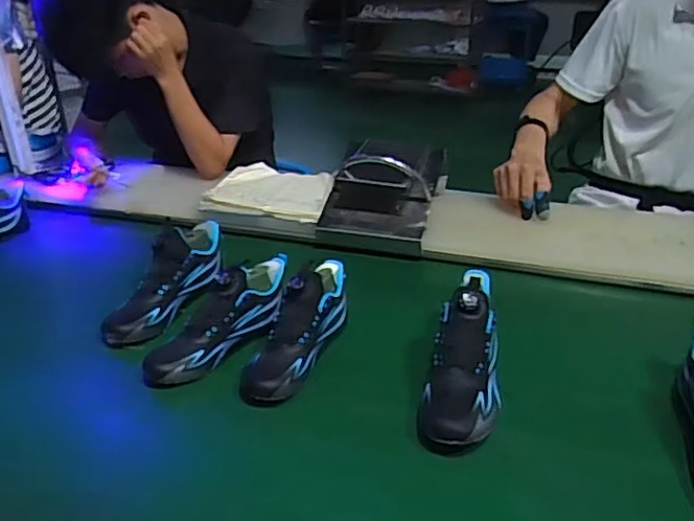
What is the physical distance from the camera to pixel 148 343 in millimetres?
989

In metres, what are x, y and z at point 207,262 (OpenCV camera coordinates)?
(-0.246, 0.003, 1.122)

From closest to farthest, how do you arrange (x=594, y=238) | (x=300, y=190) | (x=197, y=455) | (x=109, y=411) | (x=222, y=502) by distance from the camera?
1. (x=222, y=502)
2. (x=197, y=455)
3. (x=109, y=411)
4. (x=594, y=238)
5. (x=300, y=190)

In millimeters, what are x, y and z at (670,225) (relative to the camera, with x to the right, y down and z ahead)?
(640, -69, 1259)

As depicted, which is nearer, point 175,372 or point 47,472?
point 47,472

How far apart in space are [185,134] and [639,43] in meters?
1.070

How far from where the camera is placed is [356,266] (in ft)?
3.818

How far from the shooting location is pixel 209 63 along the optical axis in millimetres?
1525

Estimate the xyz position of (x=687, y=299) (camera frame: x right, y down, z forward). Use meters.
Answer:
(0.668, 0.077, 1.248)

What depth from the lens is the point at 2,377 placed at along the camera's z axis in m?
1.086

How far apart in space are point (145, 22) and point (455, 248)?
81.7 cm

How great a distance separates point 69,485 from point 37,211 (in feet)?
2.846

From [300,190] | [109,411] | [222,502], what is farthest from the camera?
[300,190]

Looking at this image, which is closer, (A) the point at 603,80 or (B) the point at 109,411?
(B) the point at 109,411

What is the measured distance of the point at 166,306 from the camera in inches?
39.88

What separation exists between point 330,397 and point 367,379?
0.058 m

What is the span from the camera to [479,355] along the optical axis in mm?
818

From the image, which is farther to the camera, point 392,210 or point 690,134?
point 690,134

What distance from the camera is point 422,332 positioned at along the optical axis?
967 mm

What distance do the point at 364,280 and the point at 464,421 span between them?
41.6cm

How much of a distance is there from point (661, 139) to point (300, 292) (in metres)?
1.027

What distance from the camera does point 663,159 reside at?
4.884ft

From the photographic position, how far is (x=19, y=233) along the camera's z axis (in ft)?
4.591
